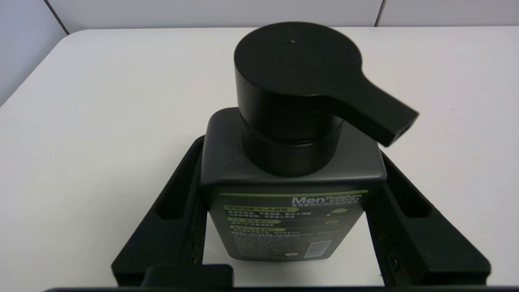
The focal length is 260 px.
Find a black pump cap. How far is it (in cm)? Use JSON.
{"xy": [303, 84], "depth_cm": 6.3}
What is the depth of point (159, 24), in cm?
34.9
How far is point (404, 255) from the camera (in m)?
0.077
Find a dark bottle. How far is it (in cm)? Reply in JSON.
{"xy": [292, 175], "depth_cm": 8.6}
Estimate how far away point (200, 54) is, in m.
0.310
